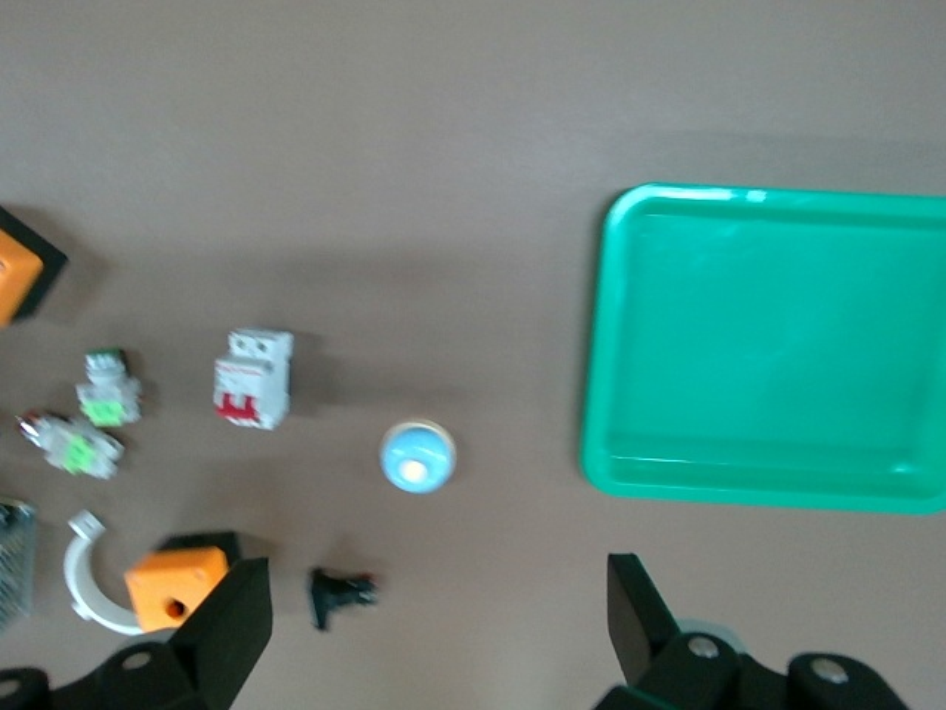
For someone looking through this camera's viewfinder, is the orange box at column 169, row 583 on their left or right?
Left.
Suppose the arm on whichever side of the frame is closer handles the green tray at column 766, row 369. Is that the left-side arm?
No.
